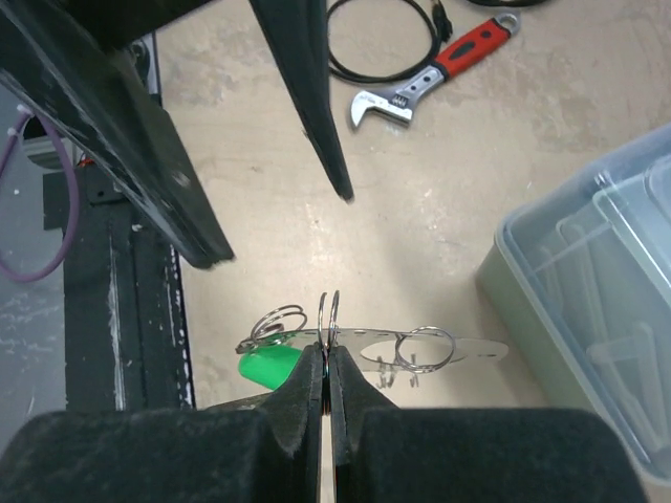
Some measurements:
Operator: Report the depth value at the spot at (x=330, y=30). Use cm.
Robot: Looks like 55.6 cm.
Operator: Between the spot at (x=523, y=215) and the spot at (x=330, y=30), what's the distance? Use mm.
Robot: Straight line: 355 mm.
